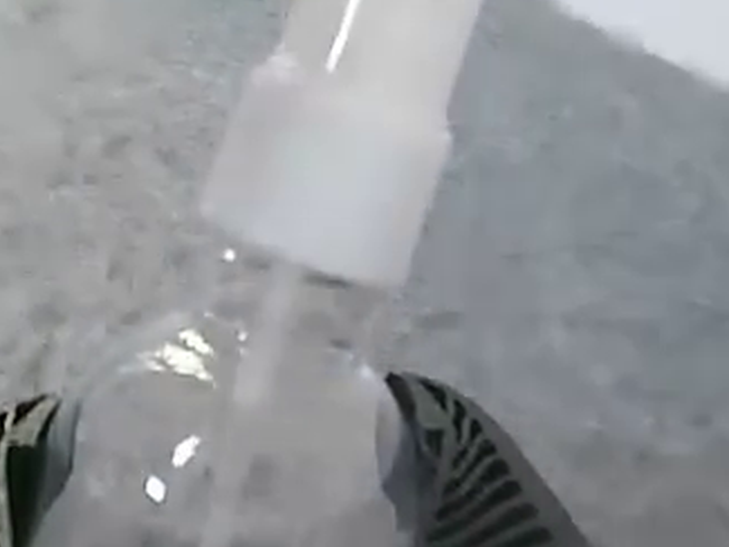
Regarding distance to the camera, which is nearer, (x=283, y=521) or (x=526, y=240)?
(x=283, y=521)

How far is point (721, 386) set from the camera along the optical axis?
14.92 inches

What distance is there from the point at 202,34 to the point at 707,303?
0.810 feet

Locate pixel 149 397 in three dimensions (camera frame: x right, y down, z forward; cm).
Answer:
(-2.6, 1.5, 12.4)

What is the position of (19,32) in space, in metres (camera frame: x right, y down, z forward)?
(-0.148, -0.103, 0.417)

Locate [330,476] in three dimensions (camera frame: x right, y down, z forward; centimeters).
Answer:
(-0.4, 2.5, 12.6)

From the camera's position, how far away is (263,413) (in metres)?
0.124

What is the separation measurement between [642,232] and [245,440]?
342 mm

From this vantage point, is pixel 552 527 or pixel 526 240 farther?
pixel 526 240

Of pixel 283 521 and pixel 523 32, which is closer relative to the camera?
pixel 283 521

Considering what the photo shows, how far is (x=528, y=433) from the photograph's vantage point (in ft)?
1.106

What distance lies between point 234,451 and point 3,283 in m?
0.185

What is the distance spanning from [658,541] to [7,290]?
20.6 centimetres

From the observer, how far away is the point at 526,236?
16.33 inches

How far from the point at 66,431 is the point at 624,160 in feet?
1.295

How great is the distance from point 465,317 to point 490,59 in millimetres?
194

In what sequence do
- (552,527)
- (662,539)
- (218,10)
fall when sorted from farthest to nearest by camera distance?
(218,10)
(662,539)
(552,527)

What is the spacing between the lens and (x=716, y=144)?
1.662 feet

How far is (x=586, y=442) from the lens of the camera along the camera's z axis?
341mm

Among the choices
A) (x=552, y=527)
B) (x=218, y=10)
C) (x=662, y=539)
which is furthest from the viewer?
(x=218, y=10)

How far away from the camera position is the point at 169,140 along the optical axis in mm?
380

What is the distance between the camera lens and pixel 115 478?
123 millimetres

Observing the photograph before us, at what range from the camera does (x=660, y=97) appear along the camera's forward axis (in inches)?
20.82
